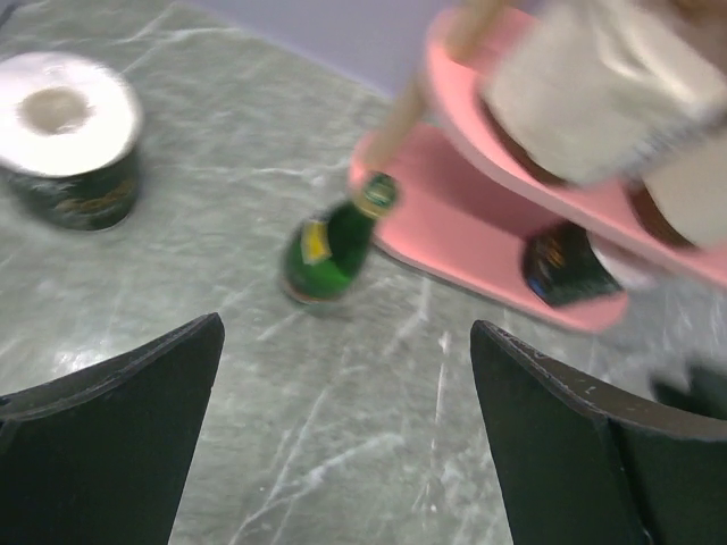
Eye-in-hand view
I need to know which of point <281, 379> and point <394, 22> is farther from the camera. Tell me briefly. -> Looks like point <394, 22>.
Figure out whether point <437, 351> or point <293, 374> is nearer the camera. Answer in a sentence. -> Point <293, 374> sits closer.
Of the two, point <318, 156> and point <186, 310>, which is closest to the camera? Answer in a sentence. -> Point <186, 310> sits closer.
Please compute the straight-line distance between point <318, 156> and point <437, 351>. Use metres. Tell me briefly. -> Around 0.250 m, point to point.
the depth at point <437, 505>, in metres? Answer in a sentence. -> Its depth is about 0.421 m.
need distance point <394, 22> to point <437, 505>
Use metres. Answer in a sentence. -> They're about 0.500 m apart.
